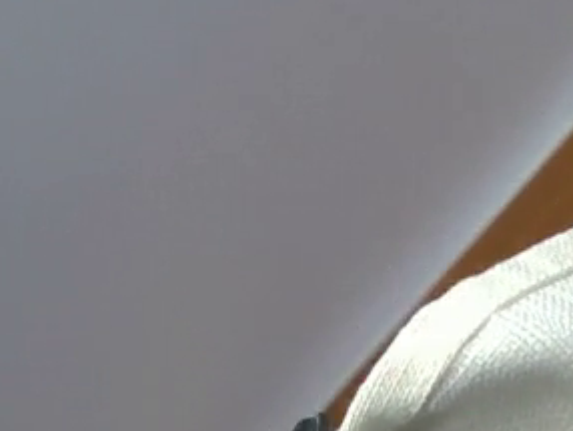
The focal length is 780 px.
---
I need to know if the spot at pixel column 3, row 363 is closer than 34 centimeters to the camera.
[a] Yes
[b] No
[b] No
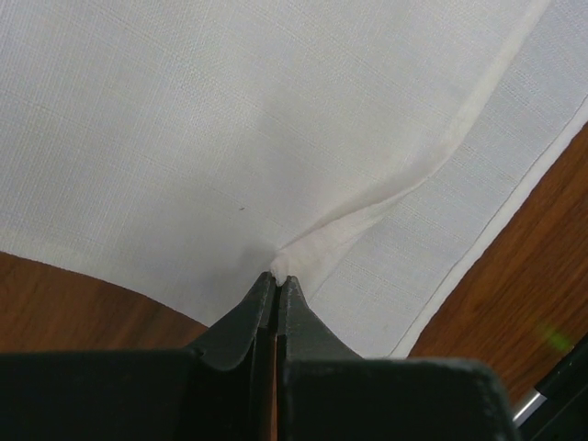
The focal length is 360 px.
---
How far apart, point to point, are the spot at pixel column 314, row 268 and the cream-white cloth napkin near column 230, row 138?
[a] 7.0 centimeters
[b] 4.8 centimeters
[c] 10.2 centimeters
[a] 7.0 centimeters
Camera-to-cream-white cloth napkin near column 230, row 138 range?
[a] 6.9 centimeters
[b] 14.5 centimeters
[b] 14.5 centimeters
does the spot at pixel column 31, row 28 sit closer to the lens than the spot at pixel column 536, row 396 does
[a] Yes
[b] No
[a] Yes
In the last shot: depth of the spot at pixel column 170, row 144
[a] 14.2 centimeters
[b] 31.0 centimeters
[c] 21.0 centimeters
[a] 14.2 centimeters
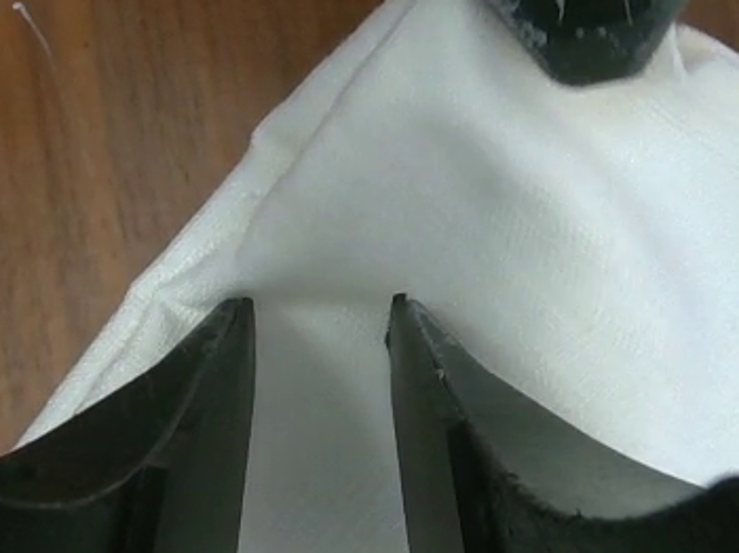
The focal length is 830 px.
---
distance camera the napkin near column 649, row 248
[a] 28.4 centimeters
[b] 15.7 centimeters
[b] 15.7 centimeters
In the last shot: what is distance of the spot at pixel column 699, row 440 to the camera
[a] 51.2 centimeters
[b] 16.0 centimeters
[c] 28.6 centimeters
[b] 16.0 centimeters
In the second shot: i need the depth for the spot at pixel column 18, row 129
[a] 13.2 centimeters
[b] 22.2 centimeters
[a] 13.2 centimeters
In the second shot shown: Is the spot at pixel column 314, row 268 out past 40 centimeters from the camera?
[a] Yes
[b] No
[b] No
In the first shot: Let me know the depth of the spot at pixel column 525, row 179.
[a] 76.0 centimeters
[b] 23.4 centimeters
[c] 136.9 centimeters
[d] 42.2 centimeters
[a] 76.0 centimeters
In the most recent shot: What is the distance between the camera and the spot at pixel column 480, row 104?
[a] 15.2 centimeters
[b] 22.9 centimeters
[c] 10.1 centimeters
[a] 15.2 centimeters
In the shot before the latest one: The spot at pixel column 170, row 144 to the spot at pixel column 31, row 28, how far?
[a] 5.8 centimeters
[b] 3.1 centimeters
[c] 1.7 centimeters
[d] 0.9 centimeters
[a] 5.8 centimeters
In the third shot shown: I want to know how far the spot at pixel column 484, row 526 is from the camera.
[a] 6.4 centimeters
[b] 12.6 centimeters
[a] 6.4 centimeters
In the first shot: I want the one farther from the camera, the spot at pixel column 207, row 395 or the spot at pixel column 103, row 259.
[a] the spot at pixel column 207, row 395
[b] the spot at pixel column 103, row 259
[a] the spot at pixel column 207, row 395
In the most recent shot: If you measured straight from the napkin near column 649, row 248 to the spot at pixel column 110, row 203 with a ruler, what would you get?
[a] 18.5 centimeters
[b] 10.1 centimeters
[b] 10.1 centimeters
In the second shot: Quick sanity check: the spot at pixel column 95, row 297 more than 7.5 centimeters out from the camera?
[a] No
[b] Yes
[b] Yes
